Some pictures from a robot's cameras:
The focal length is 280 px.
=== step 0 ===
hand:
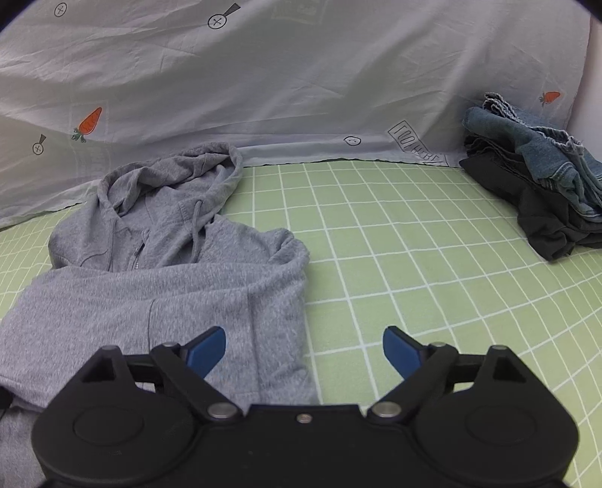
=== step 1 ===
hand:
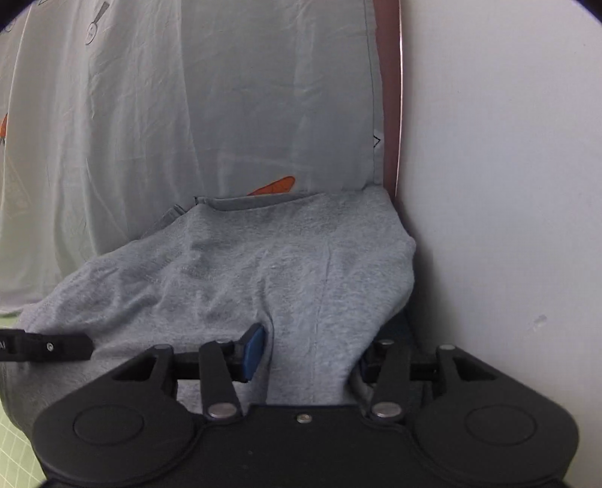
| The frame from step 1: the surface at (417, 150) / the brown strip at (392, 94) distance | 0.052 m |
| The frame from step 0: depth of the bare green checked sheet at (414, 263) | 0.262 m |
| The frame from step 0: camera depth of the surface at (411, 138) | 0.430 m |
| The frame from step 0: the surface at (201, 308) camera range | 0.195 m |
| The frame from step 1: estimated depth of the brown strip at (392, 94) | 0.188 m |
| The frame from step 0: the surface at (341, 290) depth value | 0.237 m |
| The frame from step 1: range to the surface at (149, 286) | 0.192 m |
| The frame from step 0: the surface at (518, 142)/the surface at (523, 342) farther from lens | the surface at (518, 142) |
